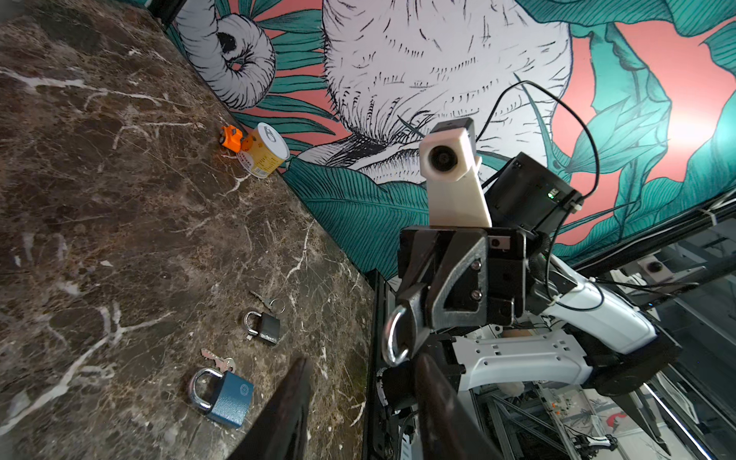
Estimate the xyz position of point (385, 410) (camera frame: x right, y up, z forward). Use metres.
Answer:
(0.044, -0.301, 0.440)

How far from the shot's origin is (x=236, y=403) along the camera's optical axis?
0.252 metres

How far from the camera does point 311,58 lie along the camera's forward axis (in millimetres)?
546

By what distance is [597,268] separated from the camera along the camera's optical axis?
2.150 ft

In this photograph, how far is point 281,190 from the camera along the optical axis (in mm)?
538

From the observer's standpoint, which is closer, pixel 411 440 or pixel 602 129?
pixel 411 440

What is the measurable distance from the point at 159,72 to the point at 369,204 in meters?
0.465

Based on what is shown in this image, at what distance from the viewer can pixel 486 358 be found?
395 millimetres

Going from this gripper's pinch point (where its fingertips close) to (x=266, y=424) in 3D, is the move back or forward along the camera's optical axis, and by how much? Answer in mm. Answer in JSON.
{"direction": "back", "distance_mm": 30}

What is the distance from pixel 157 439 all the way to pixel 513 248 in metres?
0.313

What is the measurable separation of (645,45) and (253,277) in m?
0.781

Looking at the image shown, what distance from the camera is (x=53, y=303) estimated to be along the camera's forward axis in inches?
7.71

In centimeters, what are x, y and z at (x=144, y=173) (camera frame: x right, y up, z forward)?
(-25.9, 5.4, 30.9)

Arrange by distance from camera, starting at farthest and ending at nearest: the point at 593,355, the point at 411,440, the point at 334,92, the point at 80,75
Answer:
1. the point at 334,92
2. the point at 411,440
3. the point at 593,355
4. the point at 80,75

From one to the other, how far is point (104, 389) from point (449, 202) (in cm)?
30.0

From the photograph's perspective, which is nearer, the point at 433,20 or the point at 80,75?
the point at 80,75

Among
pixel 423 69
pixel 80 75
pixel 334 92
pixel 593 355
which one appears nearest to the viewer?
pixel 80 75

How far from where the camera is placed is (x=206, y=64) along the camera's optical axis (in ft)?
1.875

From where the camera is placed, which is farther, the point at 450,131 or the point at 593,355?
the point at 593,355

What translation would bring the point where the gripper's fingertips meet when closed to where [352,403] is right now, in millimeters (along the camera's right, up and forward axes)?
(-11, -213, 306)

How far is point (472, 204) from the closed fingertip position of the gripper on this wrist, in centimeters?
15.9

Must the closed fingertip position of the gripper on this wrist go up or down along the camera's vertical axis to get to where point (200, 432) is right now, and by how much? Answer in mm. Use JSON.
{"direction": "down", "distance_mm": 124}

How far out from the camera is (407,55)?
525mm

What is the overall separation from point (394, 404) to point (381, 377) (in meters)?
0.044

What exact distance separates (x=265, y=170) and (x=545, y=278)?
455 millimetres

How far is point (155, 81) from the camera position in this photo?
0.400 meters

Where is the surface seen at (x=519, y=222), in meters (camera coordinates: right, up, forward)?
(0.154, 0.000, 0.249)
